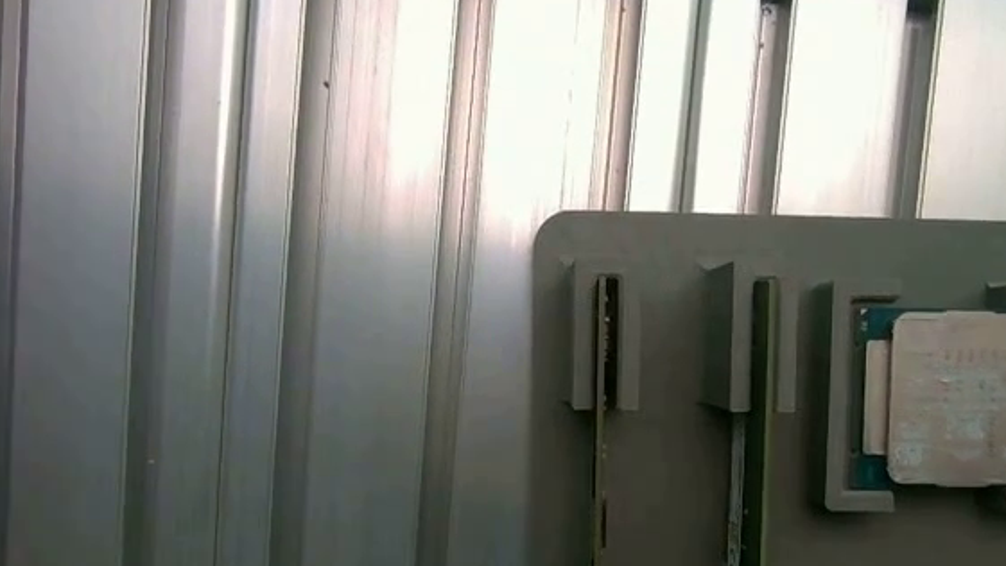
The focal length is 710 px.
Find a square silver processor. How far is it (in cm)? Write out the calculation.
Location: (969, 375)
Endpoints: (961, 312), (961, 486)
Size in pixels = 486 - 312 = 174 px
True size ≈ 4.3 cm
Depth = focal length · true size / size in pixels = 710 · 4.3 / 174 = 17.5 cm
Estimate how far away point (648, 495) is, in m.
0.185
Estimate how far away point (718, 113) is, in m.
0.189
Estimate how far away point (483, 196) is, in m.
0.188
